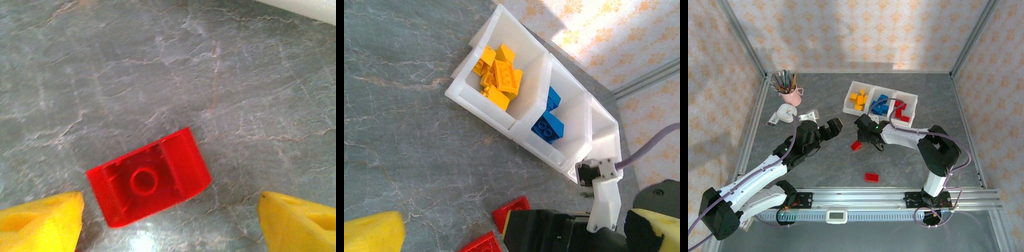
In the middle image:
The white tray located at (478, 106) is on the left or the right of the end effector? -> Left, I think.
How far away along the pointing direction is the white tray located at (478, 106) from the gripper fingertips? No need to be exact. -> About 23 centimetres along the axis.
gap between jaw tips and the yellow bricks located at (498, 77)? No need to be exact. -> The fingertips are 30 centimetres from the yellow bricks located at (498, 77).
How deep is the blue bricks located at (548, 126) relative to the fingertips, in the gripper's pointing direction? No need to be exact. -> Around 28 centimetres to go.
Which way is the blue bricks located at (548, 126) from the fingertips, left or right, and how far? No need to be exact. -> 6 centimetres to the right.
